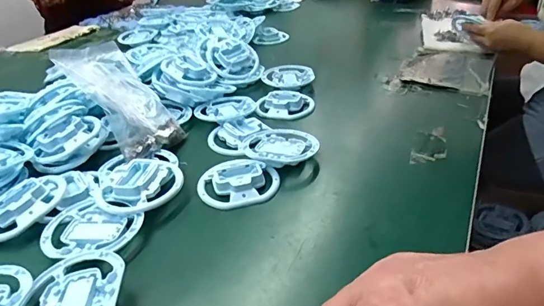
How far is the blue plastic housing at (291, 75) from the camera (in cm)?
78.6
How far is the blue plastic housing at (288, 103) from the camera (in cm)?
71.5
